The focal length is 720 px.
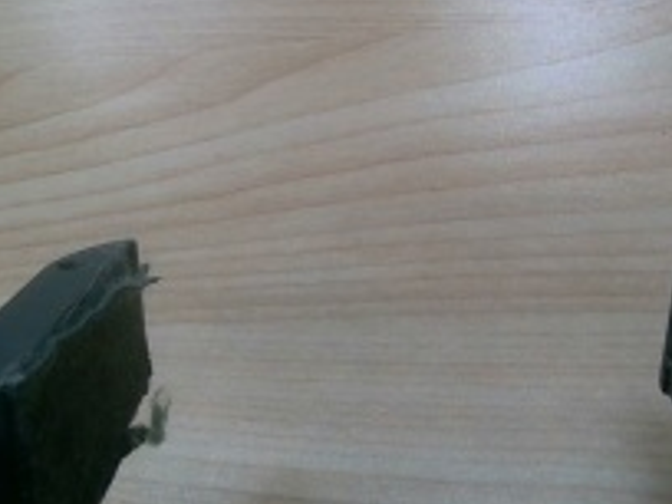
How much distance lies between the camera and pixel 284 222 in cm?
15.3

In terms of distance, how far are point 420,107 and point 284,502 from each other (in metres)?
0.09

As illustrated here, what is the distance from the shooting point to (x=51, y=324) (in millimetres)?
75

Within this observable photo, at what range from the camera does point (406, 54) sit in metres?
0.18

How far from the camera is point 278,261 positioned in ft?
0.48

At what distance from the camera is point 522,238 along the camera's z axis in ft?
0.45

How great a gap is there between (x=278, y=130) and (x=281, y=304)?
0.05m

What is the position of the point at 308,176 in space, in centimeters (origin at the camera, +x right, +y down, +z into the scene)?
(-0.6, -1.7, 16.0)

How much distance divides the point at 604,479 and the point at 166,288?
0.09 m

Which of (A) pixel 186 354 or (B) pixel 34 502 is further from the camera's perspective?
(A) pixel 186 354

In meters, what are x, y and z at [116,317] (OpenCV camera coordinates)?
(-0.026, 0.008, 0.087)

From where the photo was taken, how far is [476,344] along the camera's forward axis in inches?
5.00

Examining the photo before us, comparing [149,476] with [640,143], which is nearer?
[149,476]

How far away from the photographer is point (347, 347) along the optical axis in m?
0.13

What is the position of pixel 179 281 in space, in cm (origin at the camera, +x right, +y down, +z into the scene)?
(-3.2, 0.6, 14.9)

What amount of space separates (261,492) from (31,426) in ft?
0.20

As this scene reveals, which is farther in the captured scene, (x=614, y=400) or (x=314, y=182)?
(x=314, y=182)

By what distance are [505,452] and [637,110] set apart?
82 millimetres

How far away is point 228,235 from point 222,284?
0.01m

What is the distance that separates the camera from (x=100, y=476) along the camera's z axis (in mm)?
83

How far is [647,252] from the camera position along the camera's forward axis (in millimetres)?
131

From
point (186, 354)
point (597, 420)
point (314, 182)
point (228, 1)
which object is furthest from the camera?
point (228, 1)

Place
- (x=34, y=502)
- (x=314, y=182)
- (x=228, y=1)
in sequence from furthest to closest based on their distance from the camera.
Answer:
(x=228, y=1), (x=314, y=182), (x=34, y=502)
